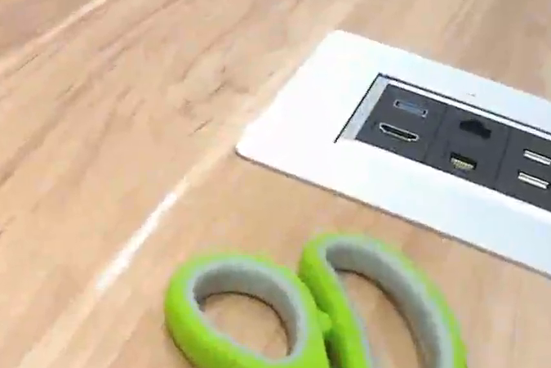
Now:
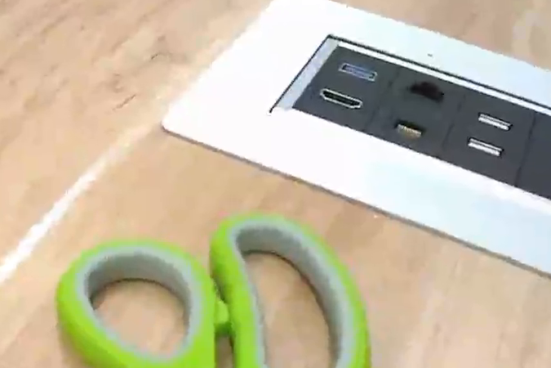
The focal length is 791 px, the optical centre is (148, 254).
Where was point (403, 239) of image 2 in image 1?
[470, 261]
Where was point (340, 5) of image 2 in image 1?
[385, 45]
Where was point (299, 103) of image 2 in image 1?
[360, 135]
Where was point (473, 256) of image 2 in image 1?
[534, 278]
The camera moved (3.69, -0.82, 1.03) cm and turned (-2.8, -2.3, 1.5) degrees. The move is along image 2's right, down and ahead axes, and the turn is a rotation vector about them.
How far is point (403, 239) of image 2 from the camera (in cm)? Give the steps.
Match in image 1: (470, 261)
Lens distortion: small
Without the rotation = (470, 261) rotated by (2.8, 2.3, -1.5) degrees = (508, 213)
Disparity in x = 508 − 403 = 105 px
Pixels from centre = 508 − 148 = 360 px
Depth = (focal length × move right − pixels from centre × move ahead) / disparity = (791 × 3.69 − 360 × 1.03) / 105 = (2918.79 − 370.8) / 105 = 2547.99 / 105 = 24.3 cm
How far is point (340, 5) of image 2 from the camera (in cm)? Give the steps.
Match in image 1: (385, 45)
Lens distortion: small
Without the rotation = (385, 45) rotated by (2.8, 2.3, -1.5) degrees = (418, -7)
Disparity in x = 418 − 340 = 78 px
Pixels from centre = 418 − 148 = 270 px
Depth = (focal length × move right − pixels from centre × move ahead) / disparity = (791 × 3.69 − 270 × 1.03) / 78 = (2918.79 − 278.1) / 78 = 2640.69 / 78 = 33.9 cm
